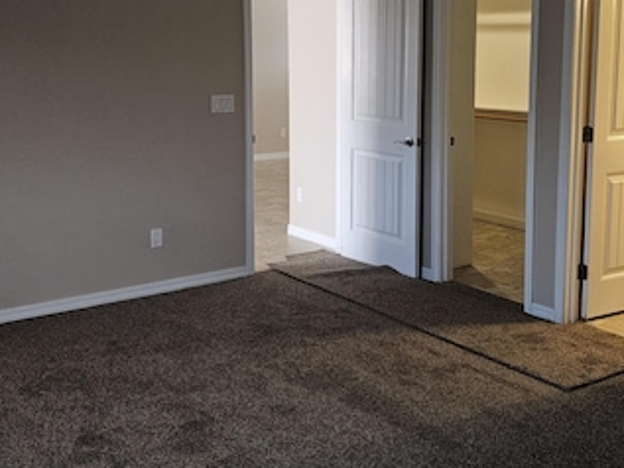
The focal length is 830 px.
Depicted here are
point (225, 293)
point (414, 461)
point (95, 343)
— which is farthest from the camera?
point (225, 293)

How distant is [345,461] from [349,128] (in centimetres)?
314

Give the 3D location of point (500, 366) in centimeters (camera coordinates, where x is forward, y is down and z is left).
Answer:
(405, 64, -92)

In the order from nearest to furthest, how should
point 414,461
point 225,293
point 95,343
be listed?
point 414,461 < point 95,343 < point 225,293

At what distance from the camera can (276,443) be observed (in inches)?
131

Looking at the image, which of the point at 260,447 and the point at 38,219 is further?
the point at 38,219

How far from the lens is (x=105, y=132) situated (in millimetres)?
4931

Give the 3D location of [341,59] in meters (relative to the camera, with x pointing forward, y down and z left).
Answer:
(5.82, -1.25, -0.21)

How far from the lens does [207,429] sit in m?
3.46

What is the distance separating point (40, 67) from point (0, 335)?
4.86 ft

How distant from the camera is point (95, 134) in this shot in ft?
16.1

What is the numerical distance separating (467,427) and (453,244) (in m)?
2.40

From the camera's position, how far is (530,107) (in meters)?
4.63

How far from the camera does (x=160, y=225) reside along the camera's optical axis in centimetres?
525

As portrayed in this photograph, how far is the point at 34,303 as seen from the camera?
490cm

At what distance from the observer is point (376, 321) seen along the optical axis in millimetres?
4722

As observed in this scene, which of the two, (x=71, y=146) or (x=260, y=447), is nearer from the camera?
(x=260, y=447)

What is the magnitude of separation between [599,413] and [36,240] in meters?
3.17

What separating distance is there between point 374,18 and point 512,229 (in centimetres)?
248

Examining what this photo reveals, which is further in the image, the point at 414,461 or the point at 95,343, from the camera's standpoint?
the point at 95,343

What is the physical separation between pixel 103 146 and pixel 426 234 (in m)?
2.16

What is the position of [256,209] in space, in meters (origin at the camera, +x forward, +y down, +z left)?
(7.97, -0.24, 0.52)

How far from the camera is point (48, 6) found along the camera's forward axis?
4.60 meters
